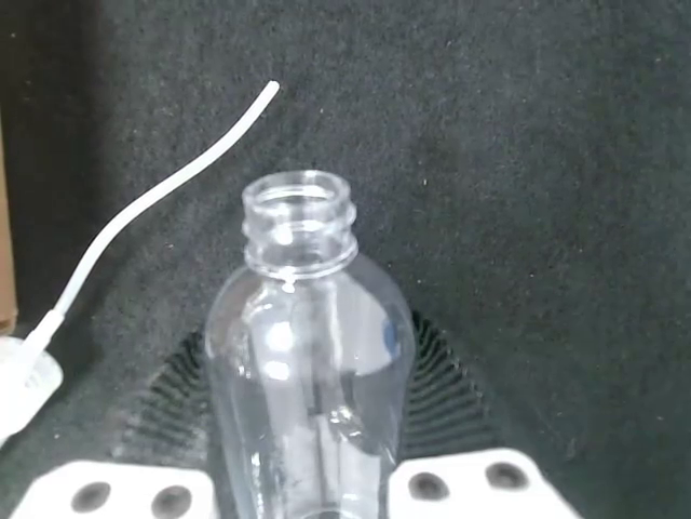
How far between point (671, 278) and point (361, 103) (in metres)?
0.11

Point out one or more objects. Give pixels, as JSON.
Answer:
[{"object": "clear bottle", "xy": [308, 357]}]

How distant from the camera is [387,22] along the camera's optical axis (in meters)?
0.15

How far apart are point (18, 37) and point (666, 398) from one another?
0.762 feet

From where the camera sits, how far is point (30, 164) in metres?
0.15

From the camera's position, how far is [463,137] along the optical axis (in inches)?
6.05

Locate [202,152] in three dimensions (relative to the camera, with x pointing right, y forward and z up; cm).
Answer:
(-4.2, 15.0, 3.1)

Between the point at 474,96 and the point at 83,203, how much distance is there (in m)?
0.12

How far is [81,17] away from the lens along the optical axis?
147 mm

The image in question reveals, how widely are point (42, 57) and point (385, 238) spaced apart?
0.382 feet

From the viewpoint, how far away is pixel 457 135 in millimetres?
154

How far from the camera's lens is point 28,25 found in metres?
0.15

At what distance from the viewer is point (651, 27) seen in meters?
0.15

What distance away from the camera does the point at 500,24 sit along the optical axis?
0.499 feet

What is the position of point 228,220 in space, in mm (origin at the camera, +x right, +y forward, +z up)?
(-34, 151, 10)
